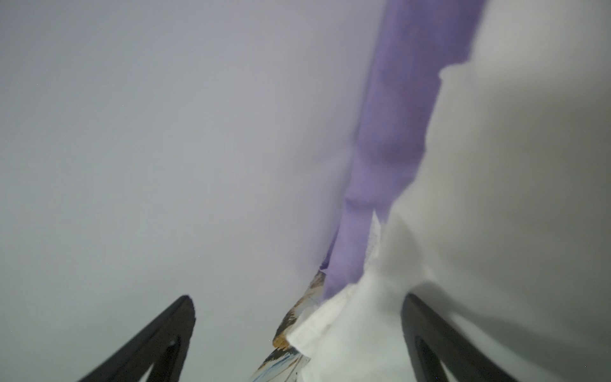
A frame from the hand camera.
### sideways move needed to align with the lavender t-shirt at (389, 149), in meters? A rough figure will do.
Right 0.05 meters.

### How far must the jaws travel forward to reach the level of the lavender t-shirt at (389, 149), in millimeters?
61 millimeters.

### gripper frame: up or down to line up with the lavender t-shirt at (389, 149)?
Up.

